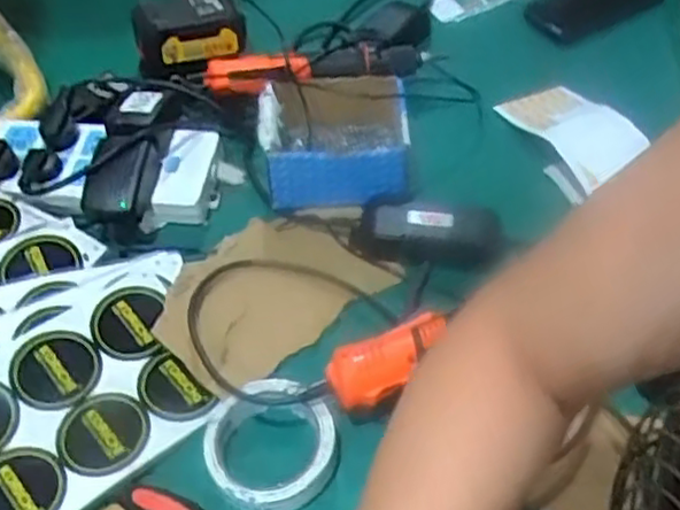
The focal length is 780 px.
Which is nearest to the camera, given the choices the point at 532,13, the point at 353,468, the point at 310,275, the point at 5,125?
the point at 353,468

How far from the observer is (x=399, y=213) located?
696 mm

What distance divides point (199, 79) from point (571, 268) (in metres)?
0.59

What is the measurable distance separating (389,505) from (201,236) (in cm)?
45.9

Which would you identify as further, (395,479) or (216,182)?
(216,182)

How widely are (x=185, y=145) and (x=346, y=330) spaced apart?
0.24 m

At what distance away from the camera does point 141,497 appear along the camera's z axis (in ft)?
1.86

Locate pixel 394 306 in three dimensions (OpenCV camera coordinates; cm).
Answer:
(4.7, 4.4, 67.7)

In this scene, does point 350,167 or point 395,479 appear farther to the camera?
point 350,167

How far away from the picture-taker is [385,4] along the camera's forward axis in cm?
88.9

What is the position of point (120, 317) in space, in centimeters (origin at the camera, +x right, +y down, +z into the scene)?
(-18.4, 5.2, 66.1)

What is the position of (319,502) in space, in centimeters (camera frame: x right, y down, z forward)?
(-1.5, 18.5, 58.4)

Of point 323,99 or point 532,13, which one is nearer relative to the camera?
point 323,99

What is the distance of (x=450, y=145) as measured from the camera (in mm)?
724

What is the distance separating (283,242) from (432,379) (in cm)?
38.4

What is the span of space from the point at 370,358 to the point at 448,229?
15.0 centimetres

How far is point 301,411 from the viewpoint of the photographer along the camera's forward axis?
604mm

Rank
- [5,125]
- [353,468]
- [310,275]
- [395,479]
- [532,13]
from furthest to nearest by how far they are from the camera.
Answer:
[532,13] > [5,125] > [310,275] > [353,468] > [395,479]

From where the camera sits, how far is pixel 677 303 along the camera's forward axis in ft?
0.92

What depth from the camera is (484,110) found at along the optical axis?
78.2cm

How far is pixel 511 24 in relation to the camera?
0.88 metres

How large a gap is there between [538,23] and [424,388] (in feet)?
2.26

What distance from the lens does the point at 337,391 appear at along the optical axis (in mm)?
586
